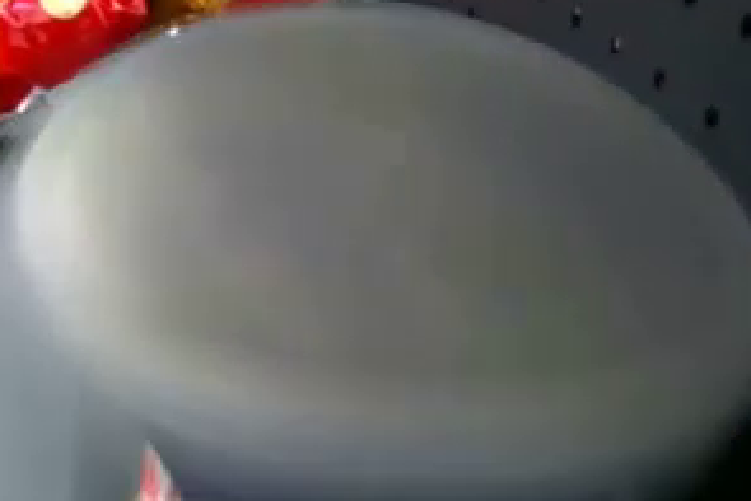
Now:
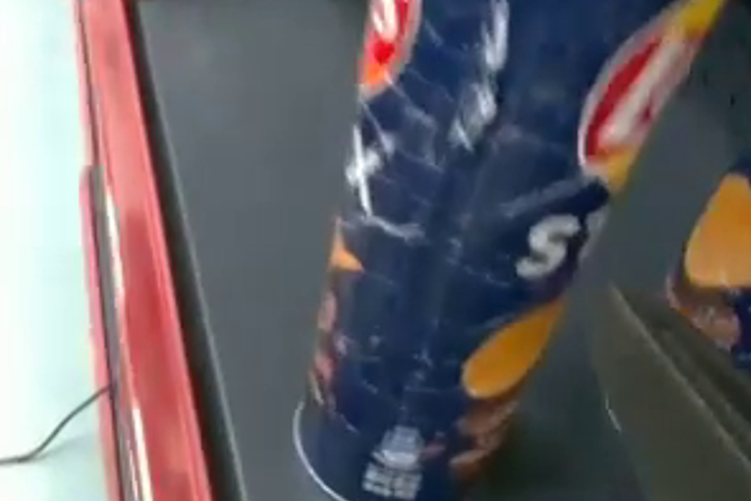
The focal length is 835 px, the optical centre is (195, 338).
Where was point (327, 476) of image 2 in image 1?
out of view
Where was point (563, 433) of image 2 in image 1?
out of view
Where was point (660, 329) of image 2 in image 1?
on the gripper
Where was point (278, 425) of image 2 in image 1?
out of view
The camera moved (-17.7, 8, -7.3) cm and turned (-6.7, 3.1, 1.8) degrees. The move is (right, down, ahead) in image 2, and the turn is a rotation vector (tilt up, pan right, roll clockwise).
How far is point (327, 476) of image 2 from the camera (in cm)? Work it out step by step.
In image 1: out of view, so can't triangulate
Estimated depth ≈ 28.5 cm
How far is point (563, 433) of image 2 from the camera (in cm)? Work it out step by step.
In image 1: out of view, so can't triangulate
Estimated depth ≈ 31.0 cm
